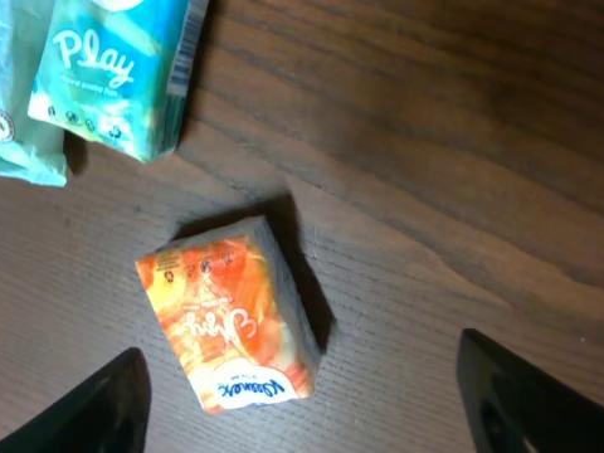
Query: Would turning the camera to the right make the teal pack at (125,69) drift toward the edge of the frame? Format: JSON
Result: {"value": "yes"}
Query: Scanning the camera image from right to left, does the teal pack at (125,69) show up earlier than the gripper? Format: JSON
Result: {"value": "no"}
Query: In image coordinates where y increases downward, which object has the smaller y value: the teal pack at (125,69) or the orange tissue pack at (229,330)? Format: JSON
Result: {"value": "the teal pack"}
